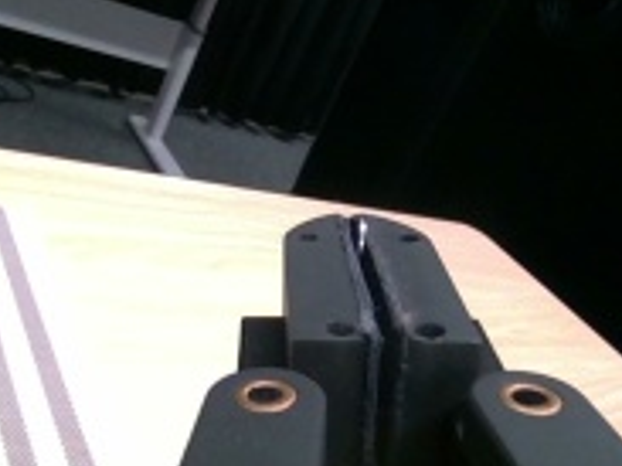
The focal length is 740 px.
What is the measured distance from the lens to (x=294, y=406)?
69 millimetres

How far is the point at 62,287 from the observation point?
0.379 m

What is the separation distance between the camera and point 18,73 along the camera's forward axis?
2.319 m

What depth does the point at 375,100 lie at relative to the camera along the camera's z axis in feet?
5.712

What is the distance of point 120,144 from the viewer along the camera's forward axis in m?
2.205

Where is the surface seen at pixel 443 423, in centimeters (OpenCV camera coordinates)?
(1.4, 2.0, 8.0)

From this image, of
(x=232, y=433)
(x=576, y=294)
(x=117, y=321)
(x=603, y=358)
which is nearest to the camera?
(x=232, y=433)

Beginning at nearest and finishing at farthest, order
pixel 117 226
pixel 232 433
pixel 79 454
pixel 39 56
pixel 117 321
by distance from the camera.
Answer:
pixel 232 433 < pixel 79 454 < pixel 117 321 < pixel 117 226 < pixel 39 56

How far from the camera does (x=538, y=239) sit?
1.691 meters

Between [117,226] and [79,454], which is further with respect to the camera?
[117,226]

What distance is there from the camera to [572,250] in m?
1.619

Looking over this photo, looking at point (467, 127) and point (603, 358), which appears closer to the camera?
point (603, 358)

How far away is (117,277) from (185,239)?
78 mm

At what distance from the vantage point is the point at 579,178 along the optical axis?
5.329 feet

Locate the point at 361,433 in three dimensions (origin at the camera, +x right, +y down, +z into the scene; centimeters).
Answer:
(0.6, 2.3, 8.4)

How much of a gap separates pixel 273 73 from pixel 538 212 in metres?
1.327

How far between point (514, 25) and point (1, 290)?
1581mm

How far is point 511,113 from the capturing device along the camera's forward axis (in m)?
1.771

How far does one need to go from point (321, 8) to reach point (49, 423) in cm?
250.3

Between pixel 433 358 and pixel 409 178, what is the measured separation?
178.4 centimetres

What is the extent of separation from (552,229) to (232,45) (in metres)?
1.383

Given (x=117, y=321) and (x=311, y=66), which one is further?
(x=311, y=66)

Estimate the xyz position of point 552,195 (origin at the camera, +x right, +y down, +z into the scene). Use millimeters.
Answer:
(539, -84, 1669)
